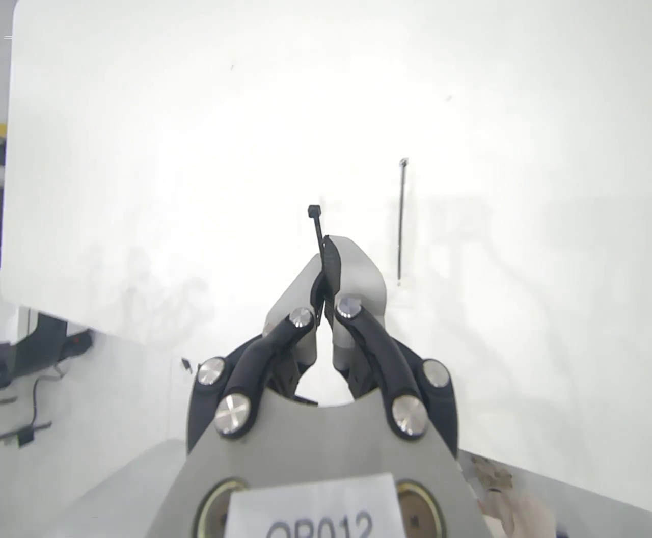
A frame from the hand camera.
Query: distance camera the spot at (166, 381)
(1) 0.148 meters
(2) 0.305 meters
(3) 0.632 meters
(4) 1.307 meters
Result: (4)
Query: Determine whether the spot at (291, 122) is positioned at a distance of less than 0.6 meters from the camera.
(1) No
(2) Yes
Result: (2)
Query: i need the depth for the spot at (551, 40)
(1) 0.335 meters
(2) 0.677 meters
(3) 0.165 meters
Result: (3)
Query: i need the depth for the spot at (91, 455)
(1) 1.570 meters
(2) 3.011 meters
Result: (1)
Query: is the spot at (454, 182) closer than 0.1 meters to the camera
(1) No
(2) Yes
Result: (1)
